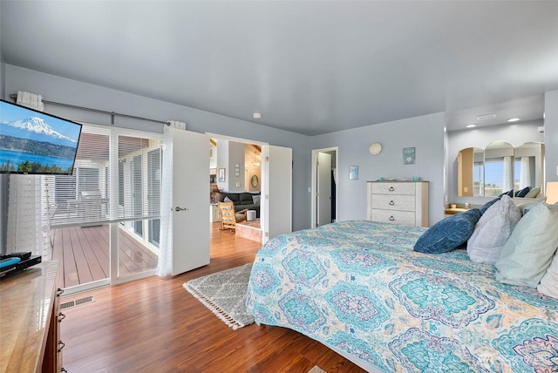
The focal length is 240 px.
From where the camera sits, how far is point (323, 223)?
20.8 feet

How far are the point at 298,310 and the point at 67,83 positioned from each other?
11.2ft

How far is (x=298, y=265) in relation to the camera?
1892 millimetres

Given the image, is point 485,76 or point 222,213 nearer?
point 485,76

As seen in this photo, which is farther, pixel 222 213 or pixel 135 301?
pixel 222 213

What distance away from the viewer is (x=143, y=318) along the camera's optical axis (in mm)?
2275

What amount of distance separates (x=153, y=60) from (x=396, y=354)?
299 centimetres

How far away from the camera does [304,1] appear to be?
1507 mm

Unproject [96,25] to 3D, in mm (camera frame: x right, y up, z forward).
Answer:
(-1347, 1186, 1756)

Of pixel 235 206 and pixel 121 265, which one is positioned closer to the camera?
pixel 121 265

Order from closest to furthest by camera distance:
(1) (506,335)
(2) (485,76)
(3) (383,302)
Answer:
(1) (506,335)
(3) (383,302)
(2) (485,76)

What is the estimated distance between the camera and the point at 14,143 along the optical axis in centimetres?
154

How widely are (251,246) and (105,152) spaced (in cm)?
300

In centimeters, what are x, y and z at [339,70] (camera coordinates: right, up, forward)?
(62, 120, 245)

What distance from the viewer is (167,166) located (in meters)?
3.27

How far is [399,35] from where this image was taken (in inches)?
73.2

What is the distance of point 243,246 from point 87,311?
2.79 meters

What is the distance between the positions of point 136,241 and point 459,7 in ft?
13.4

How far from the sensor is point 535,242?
115 cm

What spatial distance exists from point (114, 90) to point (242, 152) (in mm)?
6184

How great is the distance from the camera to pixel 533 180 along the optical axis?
3686mm

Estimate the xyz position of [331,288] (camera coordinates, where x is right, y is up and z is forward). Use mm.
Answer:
(371, -720, 1675)

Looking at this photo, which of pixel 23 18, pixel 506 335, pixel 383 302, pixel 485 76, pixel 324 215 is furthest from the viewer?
pixel 324 215
